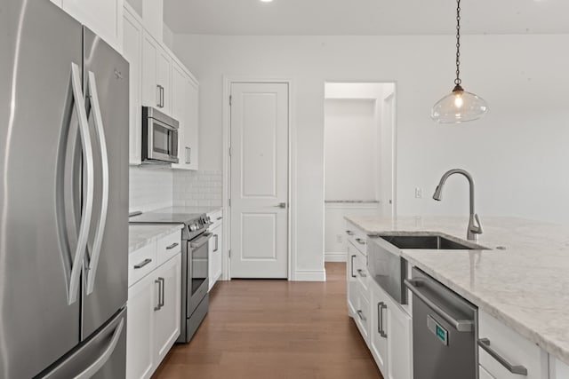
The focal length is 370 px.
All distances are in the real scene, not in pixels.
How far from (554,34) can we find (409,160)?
2346 millimetres

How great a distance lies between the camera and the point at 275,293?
4020 mm

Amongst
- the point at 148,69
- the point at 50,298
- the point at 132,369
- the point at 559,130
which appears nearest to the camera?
the point at 50,298

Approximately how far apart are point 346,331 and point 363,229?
979 millimetres

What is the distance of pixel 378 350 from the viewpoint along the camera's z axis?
7.23 ft

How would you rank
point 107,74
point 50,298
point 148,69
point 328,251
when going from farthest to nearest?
point 328,251 → point 148,69 → point 107,74 → point 50,298

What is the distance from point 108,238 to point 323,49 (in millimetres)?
3917

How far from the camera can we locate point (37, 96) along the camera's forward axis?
3.19 ft

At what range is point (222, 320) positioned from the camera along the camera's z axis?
126 inches

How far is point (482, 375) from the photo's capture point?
1.01 m

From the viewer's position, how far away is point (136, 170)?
351 cm

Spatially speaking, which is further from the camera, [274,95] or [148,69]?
[274,95]

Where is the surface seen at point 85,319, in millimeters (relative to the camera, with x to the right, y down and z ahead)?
(-665, 438, 1234)

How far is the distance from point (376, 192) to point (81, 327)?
508 cm

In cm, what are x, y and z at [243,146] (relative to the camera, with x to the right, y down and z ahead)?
(-52, -53, 460)

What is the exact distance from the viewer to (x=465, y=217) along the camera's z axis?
128 inches

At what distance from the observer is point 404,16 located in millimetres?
4043

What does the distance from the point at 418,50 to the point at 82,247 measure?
4.57 meters

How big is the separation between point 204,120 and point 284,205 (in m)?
1.46

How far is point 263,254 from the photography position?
15.1ft

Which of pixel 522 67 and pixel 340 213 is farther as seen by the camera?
pixel 340 213

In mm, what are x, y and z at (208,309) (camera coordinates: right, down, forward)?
(-711, 1123, 3451)

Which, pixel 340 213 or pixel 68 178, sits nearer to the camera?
pixel 68 178
